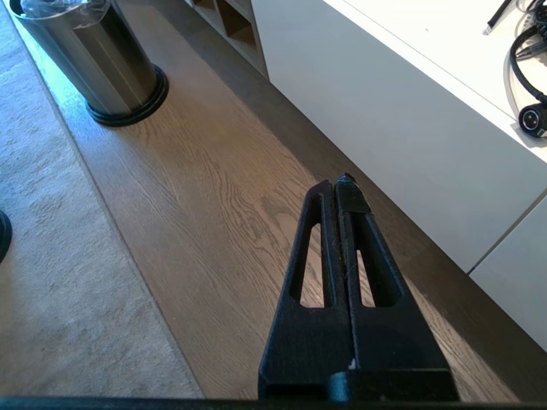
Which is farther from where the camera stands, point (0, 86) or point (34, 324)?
point (0, 86)

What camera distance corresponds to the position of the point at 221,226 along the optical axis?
0.806 metres

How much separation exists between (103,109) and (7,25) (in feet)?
2.144

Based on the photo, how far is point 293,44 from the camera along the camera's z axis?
621 millimetres

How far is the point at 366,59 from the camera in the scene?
0.464 metres

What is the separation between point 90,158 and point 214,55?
1.446 feet

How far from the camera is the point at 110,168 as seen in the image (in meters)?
0.930

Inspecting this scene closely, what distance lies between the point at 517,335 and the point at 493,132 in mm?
449

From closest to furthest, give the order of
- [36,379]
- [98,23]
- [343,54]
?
[343,54] → [36,379] → [98,23]

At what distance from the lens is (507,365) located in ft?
1.933

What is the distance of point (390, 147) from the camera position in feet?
1.801

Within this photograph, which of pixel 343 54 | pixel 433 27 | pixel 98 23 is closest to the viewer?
pixel 433 27

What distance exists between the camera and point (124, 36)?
86.4 cm

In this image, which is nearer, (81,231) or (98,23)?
(98,23)

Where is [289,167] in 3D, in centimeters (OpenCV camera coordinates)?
(3.7, -8.7, 84.9)

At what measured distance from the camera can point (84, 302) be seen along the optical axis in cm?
76.8

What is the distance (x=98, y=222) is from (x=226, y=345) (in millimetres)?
415

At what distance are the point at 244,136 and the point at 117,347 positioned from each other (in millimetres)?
532

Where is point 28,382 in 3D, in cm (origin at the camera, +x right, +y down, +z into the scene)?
(-45.3, 33.1, 70.8)

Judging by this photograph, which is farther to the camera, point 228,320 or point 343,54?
point 228,320

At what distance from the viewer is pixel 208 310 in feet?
2.373

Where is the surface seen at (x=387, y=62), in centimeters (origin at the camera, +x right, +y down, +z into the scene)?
(13.7, -17.2, 43.2)

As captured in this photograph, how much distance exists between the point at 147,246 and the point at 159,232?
0.127 ft
